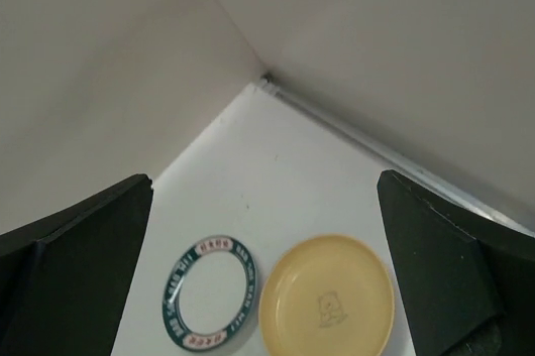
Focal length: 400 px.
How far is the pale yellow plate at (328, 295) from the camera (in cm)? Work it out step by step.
Actual size ≈ 18.8 cm
Edges: (260, 302), (393, 302)
Size in pixels = 393 − 260 = 133 px
Depth = focal length × actual size ÷ size in pixels = 400 × 18.8 ÷ 133 = 56.5 cm
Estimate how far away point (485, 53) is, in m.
0.366
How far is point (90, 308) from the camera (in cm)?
10.1
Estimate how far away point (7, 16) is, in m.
0.594
